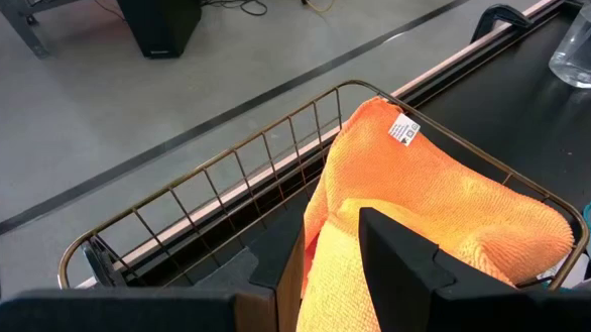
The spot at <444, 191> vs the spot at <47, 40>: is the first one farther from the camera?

No.

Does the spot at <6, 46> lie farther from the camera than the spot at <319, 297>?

Yes.

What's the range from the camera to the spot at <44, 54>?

About 2.218 m.

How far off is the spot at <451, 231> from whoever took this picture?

About 0.236 m.

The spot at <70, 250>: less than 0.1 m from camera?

No.

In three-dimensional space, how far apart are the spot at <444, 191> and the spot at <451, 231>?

About 0.038 m.

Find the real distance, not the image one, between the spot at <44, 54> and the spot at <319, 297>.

About 2.785 m.

